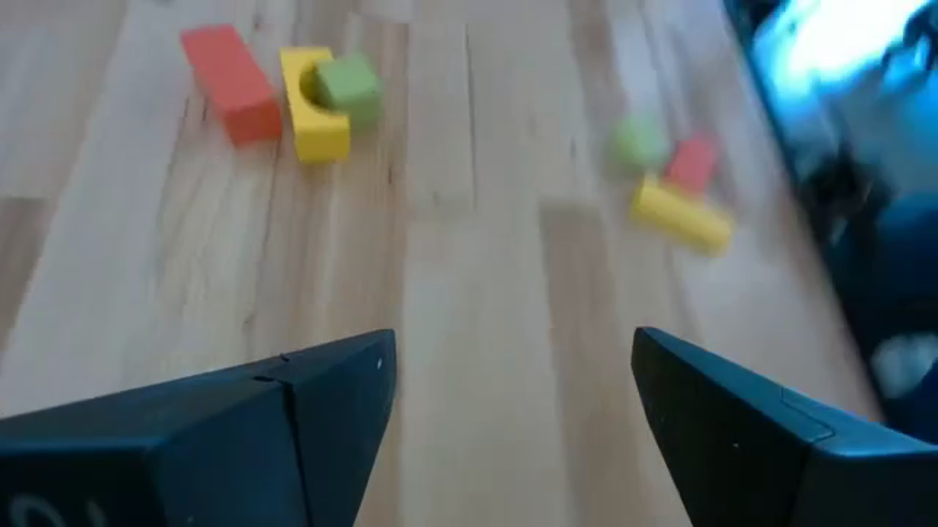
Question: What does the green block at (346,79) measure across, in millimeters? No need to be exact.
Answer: about 38 mm

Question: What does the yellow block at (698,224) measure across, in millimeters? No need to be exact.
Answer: about 28 mm

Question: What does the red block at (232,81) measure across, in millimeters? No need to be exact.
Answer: about 34 mm

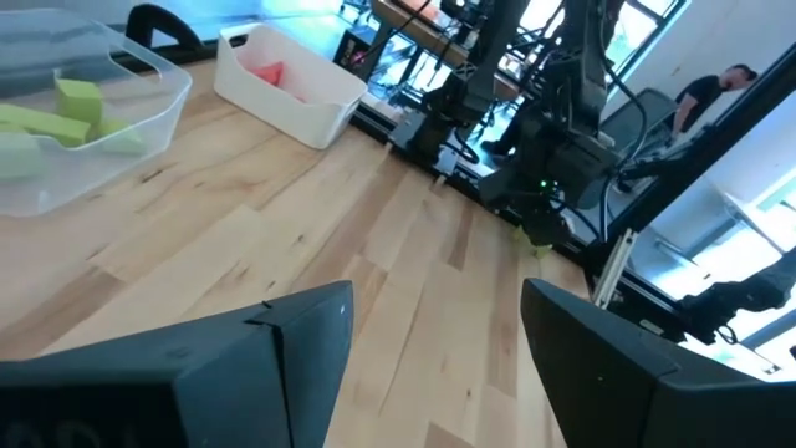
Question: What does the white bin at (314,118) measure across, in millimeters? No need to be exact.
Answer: about 194 mm

